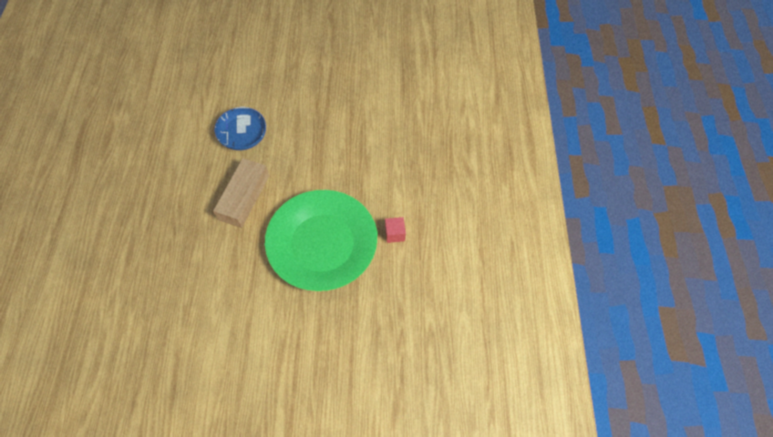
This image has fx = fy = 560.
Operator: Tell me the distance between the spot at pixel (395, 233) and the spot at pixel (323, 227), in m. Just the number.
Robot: 0.12
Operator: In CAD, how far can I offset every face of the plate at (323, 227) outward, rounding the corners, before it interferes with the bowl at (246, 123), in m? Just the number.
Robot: 0.12
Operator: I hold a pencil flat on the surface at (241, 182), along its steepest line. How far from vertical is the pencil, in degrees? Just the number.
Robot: 90
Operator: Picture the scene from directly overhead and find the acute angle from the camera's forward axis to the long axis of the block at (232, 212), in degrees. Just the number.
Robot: 16
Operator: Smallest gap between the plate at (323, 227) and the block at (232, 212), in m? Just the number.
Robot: 0.04
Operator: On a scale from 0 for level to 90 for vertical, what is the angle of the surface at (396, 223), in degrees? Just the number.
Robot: 0
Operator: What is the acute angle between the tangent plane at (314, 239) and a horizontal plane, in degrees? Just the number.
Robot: 0
